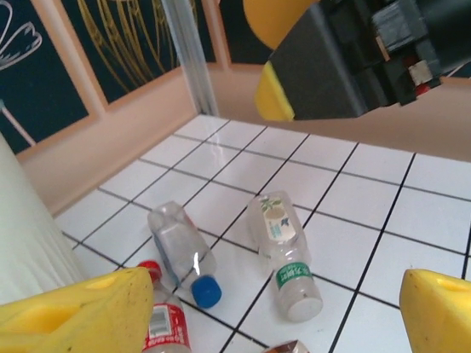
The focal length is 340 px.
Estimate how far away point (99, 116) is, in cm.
64.8
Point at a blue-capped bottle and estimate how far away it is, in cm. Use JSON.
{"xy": [186, 254], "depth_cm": 39.9}
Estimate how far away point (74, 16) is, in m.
0.575
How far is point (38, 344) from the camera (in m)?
0.057
